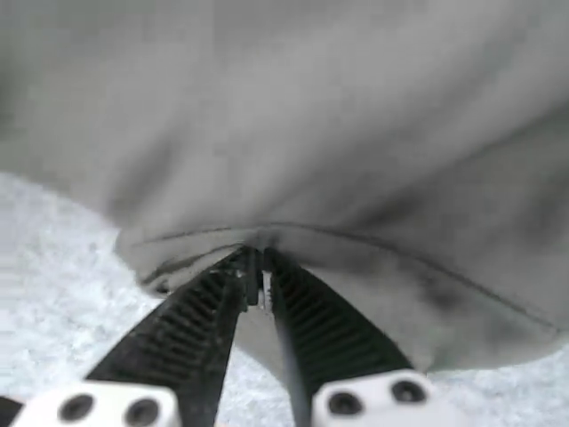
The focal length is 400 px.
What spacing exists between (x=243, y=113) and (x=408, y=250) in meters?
0.069

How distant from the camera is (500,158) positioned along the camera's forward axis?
0.110 meters

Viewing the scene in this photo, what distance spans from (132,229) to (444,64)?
105mm

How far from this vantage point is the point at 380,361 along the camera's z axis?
86 mm

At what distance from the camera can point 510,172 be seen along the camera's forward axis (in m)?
0.112

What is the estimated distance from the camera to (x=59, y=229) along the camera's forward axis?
0.449 ft

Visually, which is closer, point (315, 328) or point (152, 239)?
point (315, 328)

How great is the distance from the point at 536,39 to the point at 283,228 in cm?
8.3

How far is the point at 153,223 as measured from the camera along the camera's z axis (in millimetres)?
135

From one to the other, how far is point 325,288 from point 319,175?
0.033m

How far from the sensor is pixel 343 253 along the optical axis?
0.135 meters

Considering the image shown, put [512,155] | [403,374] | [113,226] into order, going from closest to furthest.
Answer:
[403,374], [512,155], [113,226]

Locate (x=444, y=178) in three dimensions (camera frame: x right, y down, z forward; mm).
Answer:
(47, -9, 116)

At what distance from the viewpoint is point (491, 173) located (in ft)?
0.372

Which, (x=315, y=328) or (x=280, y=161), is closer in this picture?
(x=315, y=328)

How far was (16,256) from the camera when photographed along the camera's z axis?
14.4 centimetres

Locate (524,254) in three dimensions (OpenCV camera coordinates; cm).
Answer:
(7.5, 1.4, 12.5)

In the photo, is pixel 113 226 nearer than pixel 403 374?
No

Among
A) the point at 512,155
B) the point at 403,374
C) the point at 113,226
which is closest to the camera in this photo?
the point at 403,374

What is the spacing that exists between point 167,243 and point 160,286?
18 millimetres

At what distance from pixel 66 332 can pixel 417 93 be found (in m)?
0.160

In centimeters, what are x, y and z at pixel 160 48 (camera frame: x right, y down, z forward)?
(-3.0, -4.1, 10.3)

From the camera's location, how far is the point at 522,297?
0.436 feet
